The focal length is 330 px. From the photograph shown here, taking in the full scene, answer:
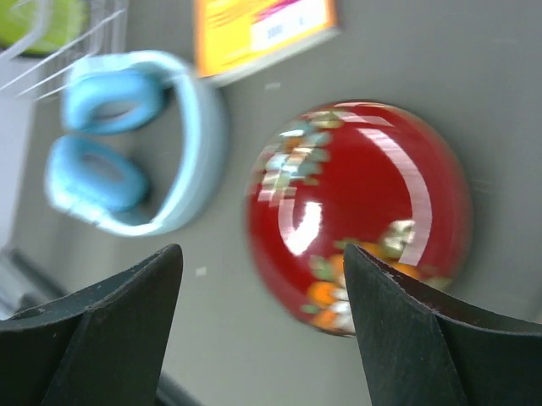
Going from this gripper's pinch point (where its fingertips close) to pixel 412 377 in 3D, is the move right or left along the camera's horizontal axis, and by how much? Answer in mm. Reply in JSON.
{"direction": "right", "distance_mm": 38}

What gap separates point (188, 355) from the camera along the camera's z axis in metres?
0.324

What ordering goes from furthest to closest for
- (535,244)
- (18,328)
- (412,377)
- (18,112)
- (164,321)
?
(18,112), (535,244), (164,321), (412,377), (18,328)

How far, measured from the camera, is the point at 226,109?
1.055ft

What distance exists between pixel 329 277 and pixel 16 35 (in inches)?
21.91

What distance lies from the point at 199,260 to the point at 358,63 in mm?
225

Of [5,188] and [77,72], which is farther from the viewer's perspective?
[5,188]

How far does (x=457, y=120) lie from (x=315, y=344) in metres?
0.181

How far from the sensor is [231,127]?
316mm

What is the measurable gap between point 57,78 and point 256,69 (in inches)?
18.41

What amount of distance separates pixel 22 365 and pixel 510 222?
0.216 metres

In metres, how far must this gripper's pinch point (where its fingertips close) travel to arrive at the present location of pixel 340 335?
0.105

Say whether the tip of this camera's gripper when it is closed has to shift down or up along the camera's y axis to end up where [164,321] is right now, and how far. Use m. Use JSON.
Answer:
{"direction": "down", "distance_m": 0.023}

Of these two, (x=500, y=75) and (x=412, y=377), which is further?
(x=500, y=75)

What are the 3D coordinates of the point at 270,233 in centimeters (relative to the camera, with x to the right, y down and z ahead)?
(0.0, 2.1, 25.8)

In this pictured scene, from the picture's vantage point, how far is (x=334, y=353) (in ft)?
0.773

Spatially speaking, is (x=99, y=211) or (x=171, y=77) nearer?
(x=99, y=211)

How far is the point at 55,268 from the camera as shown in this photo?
518 mm

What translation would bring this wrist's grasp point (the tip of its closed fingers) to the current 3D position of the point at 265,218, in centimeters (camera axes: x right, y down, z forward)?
(-0.1, -1.0, 11.3)

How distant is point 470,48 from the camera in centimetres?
20.1

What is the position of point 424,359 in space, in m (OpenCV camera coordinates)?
(0.034, 0.035, 0.074)

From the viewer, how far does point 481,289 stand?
0.187 metres

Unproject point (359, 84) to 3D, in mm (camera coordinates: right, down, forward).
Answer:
(65, -89, 242)

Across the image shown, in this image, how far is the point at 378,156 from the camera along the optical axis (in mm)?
216

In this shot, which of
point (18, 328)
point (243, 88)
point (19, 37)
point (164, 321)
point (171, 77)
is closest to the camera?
point (18, 328)

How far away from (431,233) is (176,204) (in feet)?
0.675

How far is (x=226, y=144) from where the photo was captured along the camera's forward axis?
1.032 ft
